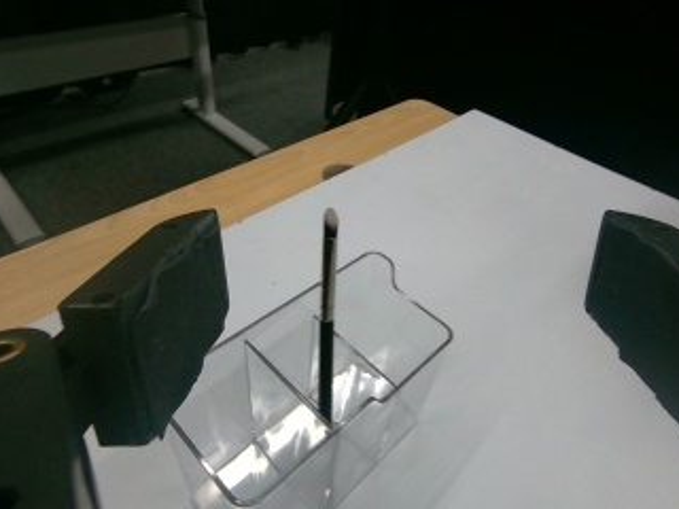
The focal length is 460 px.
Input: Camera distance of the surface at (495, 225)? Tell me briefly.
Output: In camera coordinates, the surface at (495, 225) has a depth of 44.3 cm.
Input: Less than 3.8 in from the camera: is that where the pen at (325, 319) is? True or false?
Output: False.
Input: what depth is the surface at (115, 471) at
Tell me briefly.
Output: The distance between the lens and the surface at (115, 471) is 25.4 cm.
